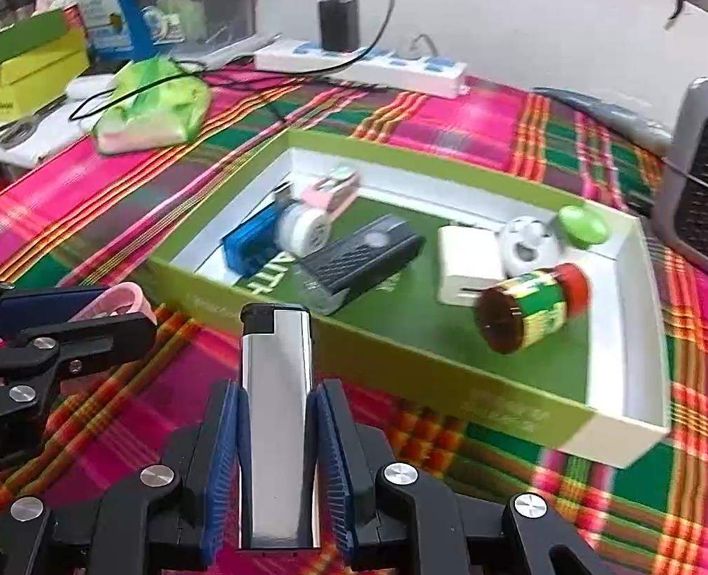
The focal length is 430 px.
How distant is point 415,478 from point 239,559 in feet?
0.300

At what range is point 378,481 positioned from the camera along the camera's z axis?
0.254 feet

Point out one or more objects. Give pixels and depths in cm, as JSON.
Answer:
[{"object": "silver lighter", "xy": [275, 417], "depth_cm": 11.1}, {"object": "green box", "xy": [519, 396], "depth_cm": 14.6}]

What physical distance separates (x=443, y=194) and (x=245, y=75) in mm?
348

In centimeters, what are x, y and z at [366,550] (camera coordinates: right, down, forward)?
(0.4, 4.6, 6.6)

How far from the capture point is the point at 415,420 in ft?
0.560

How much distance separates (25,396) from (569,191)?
0.339 metres

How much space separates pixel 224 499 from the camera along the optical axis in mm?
79

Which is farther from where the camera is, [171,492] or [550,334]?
[550,334]

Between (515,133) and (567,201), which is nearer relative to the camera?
(567,201)

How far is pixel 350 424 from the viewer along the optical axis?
3.77 inches

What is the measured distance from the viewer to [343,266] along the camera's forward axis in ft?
0.652

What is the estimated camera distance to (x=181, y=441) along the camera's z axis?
0.283 feet

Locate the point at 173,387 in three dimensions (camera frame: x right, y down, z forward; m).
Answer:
(-0.079, 0.045, 0.175)

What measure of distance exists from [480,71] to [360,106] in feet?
1.039

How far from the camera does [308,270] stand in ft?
0.641

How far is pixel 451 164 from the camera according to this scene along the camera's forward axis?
251mm

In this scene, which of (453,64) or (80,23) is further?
(80,23)
